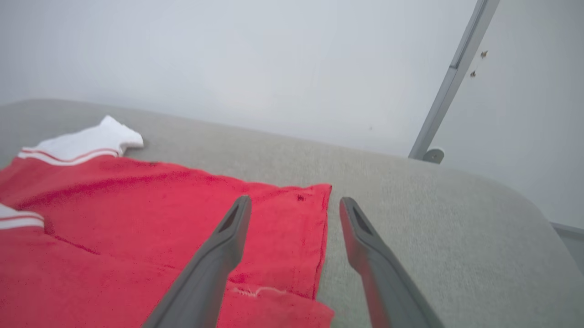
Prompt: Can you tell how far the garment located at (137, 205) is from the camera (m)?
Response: 0.239

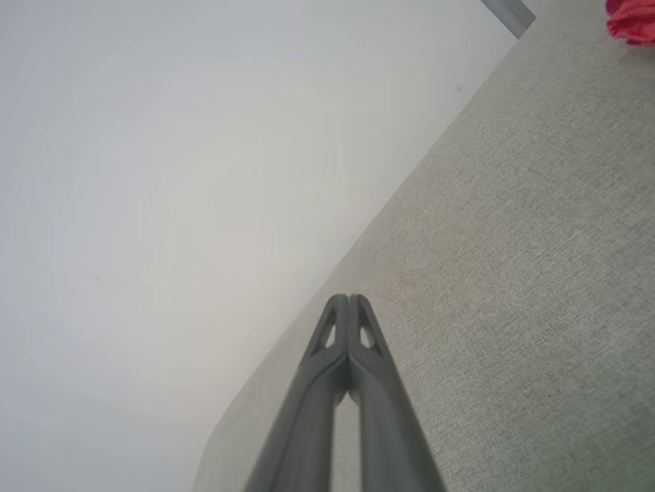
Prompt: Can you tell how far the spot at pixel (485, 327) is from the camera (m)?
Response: 0.196

